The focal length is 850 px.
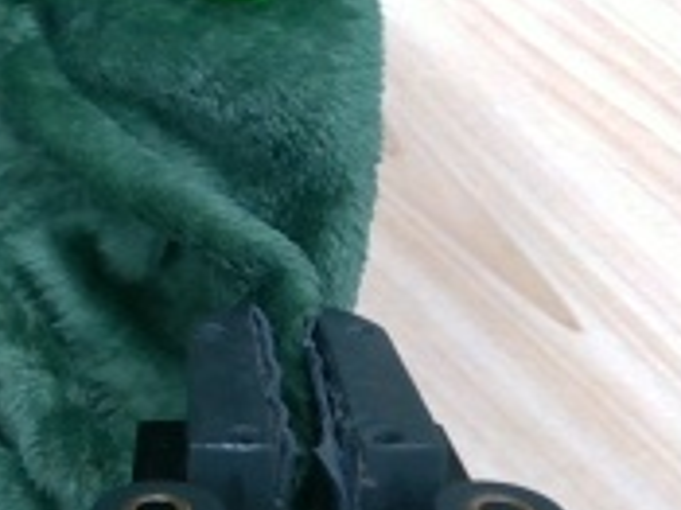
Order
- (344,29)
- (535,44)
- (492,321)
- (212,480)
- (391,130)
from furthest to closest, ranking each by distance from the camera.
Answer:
(535,44) → (391,130) → (492,321) → (344,29) → (212,480)

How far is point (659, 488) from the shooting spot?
23.2cm

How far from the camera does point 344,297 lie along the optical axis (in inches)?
4.23

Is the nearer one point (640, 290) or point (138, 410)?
point (138, 410)

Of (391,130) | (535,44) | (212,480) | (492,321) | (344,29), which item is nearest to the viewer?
(212,480)

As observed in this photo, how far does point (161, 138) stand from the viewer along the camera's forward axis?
9.9 centimetres

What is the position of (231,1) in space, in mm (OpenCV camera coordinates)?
(-12, -28, 96)

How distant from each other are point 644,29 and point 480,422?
0.156m

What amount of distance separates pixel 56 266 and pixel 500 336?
0.153 m

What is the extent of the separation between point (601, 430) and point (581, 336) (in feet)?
0.088

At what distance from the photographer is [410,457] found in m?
0.075

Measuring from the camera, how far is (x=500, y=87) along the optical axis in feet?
0.917

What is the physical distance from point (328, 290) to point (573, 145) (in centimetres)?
19.0

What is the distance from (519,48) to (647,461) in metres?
0.134

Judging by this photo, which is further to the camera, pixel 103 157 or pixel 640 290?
pixel 640 290

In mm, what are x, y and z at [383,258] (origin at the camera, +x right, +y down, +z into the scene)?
(11, 1, 241)

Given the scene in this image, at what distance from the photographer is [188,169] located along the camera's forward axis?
0.097m

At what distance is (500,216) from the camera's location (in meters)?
0.258

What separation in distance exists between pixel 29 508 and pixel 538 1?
9.84 inches

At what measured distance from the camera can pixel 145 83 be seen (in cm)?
9.6

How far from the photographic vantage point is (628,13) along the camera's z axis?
12.11 inches

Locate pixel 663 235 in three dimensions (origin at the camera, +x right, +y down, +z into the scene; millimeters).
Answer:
(94, -5, 270)

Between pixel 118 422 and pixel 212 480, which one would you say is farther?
pixel 118 422
